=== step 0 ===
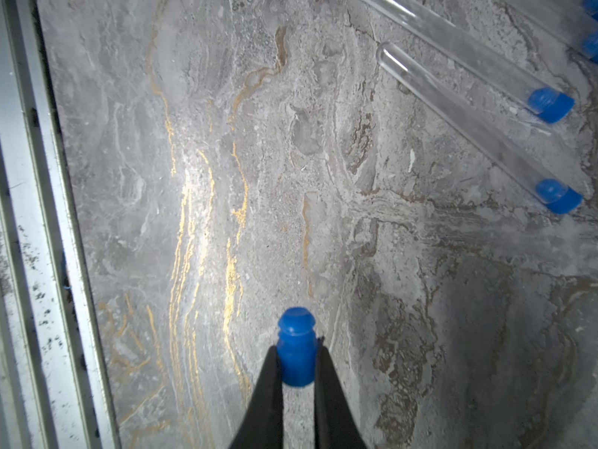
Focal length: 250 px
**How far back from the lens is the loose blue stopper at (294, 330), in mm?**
The range from the camera to the loose blue stopper at (294, 330) is 88 mm.

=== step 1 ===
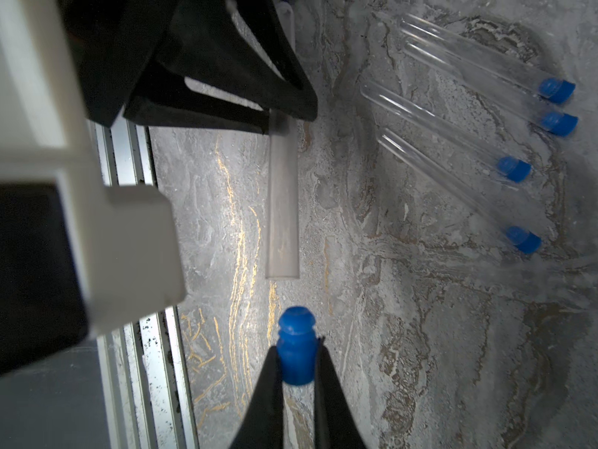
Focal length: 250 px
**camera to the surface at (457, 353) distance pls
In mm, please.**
The depth at the surface at (457, 353) is 220 mm.

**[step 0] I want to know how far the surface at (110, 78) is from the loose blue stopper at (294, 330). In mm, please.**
From the surface at (110, 78) to the loose blue stopper at (294, 330) it is 203 mm.

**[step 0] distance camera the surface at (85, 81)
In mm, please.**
The distance from the camera to the surface at (85, 81) is 177 mm.

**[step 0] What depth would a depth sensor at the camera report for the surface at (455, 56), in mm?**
The surface at (455, 56) has a depth from the camera of 172 mm.

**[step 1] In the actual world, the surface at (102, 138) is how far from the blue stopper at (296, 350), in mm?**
The Euclidean distance from the surface at (102, 138) to the blue stopper at (296, 350) measures 309 mm.

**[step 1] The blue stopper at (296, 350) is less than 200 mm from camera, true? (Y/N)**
Y

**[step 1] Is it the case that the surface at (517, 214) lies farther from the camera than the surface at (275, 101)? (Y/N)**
Y

